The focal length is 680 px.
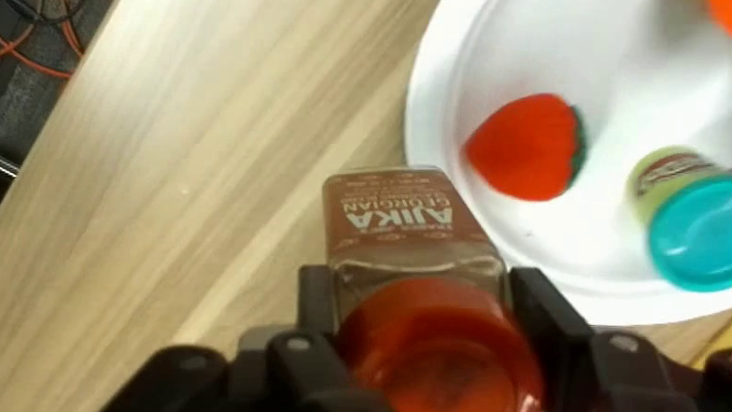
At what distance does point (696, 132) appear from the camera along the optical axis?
0.324m

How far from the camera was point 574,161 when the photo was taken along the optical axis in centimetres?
31.4

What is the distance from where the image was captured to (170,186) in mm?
340

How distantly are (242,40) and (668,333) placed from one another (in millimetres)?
266

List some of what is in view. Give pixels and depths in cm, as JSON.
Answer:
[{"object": "red strawberry", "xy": [528, 146], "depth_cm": 31.1}, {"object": "white plate", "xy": [443, 90], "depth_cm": 29.5}]

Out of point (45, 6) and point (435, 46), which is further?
point (45, 6)

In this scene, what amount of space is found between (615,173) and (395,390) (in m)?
0.229

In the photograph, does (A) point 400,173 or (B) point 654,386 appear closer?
(B) point 654,386

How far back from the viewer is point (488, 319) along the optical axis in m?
0.138

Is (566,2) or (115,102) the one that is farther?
(115,102)

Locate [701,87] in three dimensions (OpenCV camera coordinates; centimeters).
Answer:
(14.4, -5.1, 31.5)

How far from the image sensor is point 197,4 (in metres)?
0.299

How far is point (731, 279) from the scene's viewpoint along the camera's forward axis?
0.294 metres

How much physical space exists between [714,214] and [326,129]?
0.542ft

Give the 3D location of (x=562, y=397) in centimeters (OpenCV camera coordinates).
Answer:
(3.9, 3.8, 14.1)

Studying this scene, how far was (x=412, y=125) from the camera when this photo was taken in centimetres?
30.2

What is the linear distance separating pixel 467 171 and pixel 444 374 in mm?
194

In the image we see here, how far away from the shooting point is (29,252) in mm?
359
